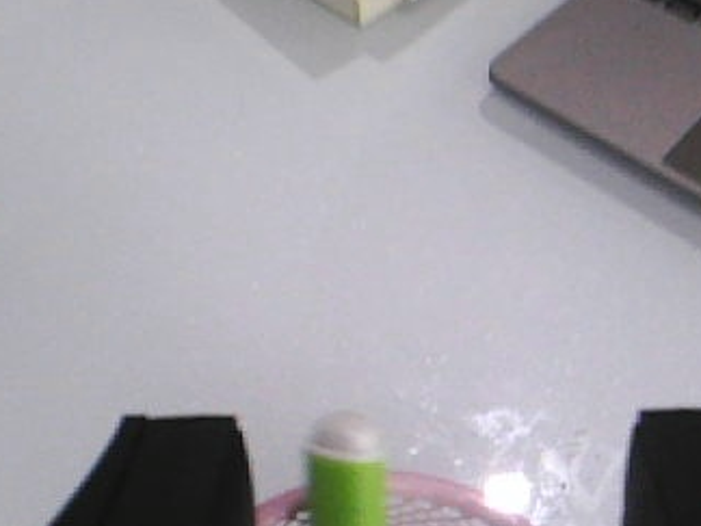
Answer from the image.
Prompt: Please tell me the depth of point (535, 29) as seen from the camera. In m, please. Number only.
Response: 0.459

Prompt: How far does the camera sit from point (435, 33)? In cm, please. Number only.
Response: 46.9

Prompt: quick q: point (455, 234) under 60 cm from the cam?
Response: Yes

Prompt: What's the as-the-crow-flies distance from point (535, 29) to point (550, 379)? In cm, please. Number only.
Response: 17.5

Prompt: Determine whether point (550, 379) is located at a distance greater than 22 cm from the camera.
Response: Yes

